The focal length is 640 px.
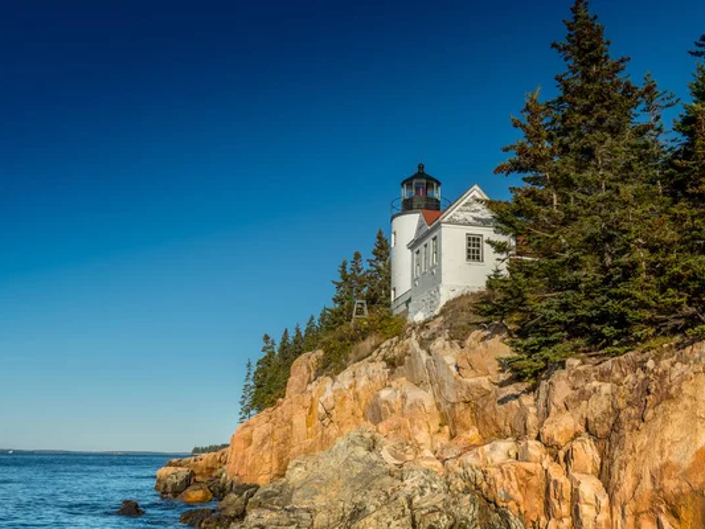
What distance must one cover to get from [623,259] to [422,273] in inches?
691

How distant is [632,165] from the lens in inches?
896

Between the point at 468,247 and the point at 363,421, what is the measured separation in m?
10.3

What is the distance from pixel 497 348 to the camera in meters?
21.8

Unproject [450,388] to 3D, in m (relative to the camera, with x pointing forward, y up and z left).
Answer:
(21.98, -4.28, -3.39)

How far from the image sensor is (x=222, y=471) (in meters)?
39.0

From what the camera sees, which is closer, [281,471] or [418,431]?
[418,431]

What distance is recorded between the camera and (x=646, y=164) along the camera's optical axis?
24.7 metres

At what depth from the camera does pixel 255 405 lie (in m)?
60.2

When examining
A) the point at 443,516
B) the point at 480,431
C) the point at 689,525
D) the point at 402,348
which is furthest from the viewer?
the point at 402,348

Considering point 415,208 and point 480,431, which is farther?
point 415,208

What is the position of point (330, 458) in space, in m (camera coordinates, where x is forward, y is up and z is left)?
(21.85, -6.66, 0.77)

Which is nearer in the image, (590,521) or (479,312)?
(590,521)

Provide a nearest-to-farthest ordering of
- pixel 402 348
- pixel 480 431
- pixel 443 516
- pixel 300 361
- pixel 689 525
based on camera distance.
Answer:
1. pixel 689 525
2. pixel 443 516
3. pixel 480 431
4. pixel 402 348
5. pixel 300 361

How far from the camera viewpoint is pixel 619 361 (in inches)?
643

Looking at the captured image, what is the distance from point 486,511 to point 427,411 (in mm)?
5921

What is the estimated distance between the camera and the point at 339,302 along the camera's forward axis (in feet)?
164

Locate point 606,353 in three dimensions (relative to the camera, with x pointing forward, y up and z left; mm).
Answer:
(17387, -2452, -6972)

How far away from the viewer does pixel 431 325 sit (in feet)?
94.3

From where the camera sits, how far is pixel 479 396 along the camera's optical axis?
20.7 m

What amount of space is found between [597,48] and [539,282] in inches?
464

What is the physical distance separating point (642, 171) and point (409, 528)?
14.8 metres

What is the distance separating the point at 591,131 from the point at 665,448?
51.1ft
